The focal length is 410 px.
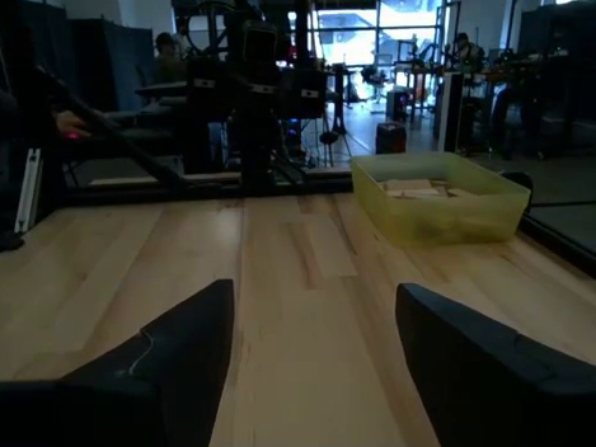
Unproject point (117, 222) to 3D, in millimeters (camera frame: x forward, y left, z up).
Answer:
(645, 287, 1)

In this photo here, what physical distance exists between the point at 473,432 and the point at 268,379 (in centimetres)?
27.0

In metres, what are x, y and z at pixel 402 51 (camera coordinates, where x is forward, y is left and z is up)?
(4.539, -1.125, 1.867)

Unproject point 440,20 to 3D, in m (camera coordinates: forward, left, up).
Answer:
(4.478, -1.515, 2.165)

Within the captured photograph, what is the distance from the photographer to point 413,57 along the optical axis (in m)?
4.519

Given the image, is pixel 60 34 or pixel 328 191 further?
pixel 60 34

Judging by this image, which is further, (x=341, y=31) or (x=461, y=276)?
(x=341, y=31)

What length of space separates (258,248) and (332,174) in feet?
1.061

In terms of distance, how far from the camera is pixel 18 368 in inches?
13.14

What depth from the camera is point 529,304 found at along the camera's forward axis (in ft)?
1.375

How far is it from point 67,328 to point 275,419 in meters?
0.231

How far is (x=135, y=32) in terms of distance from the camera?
175.33 inches

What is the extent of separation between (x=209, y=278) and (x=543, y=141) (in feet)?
16.072

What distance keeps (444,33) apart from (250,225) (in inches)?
185.16

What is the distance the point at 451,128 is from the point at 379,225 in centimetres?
405.8

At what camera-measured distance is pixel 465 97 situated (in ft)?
14.364

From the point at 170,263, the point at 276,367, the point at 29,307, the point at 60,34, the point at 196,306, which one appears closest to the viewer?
the point at 196,306

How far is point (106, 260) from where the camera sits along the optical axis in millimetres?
519

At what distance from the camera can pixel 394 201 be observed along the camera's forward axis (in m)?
0.518

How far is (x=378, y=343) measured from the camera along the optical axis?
1.194ft

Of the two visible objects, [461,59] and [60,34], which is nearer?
[60,34]

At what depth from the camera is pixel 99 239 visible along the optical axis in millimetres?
586

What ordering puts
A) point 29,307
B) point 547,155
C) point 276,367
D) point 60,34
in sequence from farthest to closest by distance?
point 547,155 > point 60,34 > point 29,307 > point 276,367
